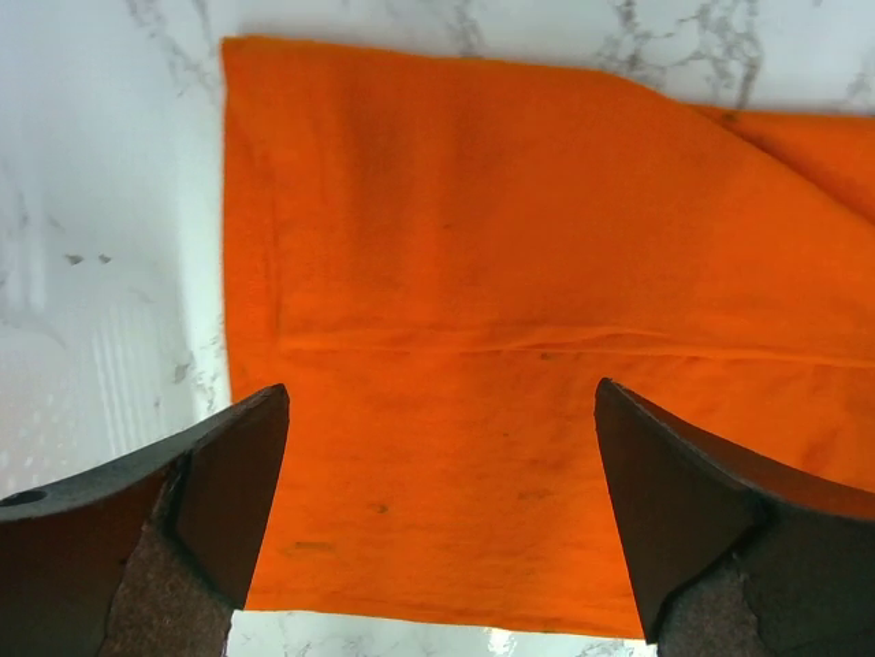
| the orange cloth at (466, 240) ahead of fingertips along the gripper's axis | 9.9 centimetres |
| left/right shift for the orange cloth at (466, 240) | right: 1.1 centimetres |
